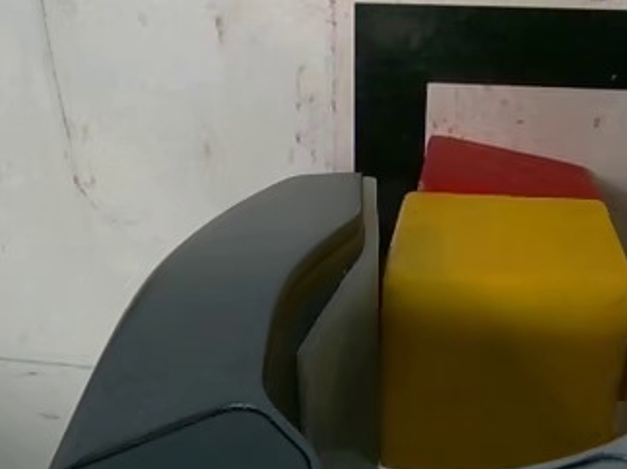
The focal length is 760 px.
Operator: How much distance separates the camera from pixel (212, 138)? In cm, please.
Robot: 20.0 cm
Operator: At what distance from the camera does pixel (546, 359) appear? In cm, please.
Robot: 10.9 cm
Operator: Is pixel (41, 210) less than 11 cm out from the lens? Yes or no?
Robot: no
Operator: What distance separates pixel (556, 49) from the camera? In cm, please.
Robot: 17.4 cm
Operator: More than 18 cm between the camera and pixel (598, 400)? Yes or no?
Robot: no
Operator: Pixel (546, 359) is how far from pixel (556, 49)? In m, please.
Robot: 0.092 m
